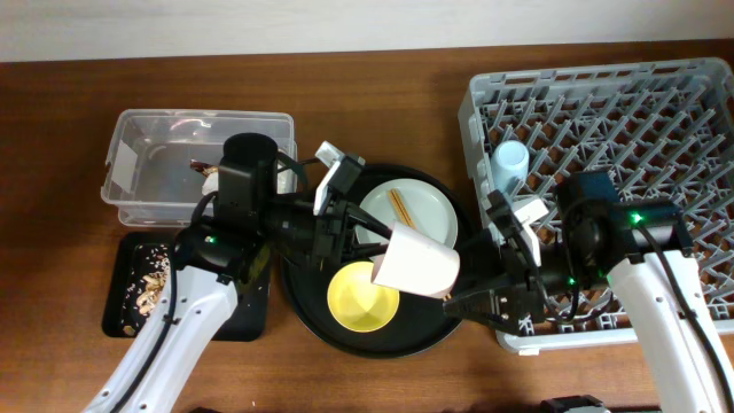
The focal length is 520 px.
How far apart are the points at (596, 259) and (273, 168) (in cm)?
34.4
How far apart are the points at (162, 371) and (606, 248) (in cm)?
42.0
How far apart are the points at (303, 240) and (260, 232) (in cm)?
5.0
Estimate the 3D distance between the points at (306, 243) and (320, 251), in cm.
1.8
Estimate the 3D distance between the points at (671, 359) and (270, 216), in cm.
40.9
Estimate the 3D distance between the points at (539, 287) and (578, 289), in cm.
6.1
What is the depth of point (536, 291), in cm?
54.2
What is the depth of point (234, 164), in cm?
52.5
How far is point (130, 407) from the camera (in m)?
0.421
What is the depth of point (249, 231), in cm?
56.8
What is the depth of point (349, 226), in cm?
58.9
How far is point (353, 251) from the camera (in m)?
0.613
